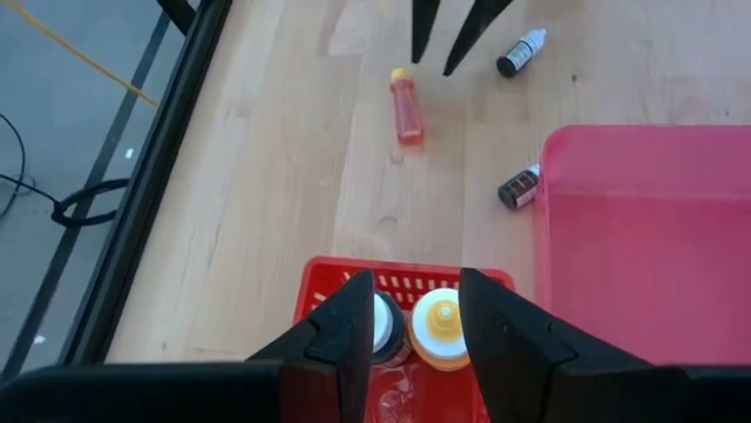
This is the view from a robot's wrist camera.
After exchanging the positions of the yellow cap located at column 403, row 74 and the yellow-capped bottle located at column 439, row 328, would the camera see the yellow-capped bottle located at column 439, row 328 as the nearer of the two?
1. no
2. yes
1
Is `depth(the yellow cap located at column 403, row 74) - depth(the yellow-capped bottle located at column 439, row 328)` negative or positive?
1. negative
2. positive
2
